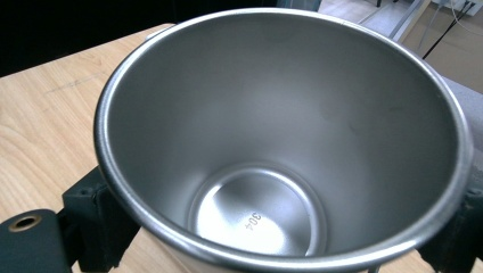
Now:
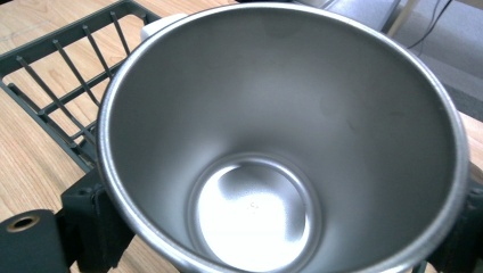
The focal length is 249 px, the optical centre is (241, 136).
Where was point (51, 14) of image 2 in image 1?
[104, 67]
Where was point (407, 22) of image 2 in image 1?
hidden
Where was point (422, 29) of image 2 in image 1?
hidden
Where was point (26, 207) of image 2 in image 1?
hidden
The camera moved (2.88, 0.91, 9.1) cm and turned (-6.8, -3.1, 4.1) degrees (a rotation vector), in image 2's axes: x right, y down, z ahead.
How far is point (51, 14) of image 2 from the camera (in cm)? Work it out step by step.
Same point in image 1: (104, 67)
Lens distortion: small
With the camera's turn undone = (104, 67) rotated by (6.8, 3.1, -4.1) degrees = (111, 46)
Shift in x = 111 - 51 = 60 px
Pixels from centre = 111 - 241 = -130 px
Depth = (focal length * move right - pixels from centre * move ahead) / shift = (249 * 2.88 - (-130) * 9.1) / 60 = (717.12 - (-1183)) / 60 = 1900.12 / 60 = 31.7 cm
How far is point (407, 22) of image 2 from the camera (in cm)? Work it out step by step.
Same point in image 1: hidden, so can't triangulate
Depth ~ 152.5 cm
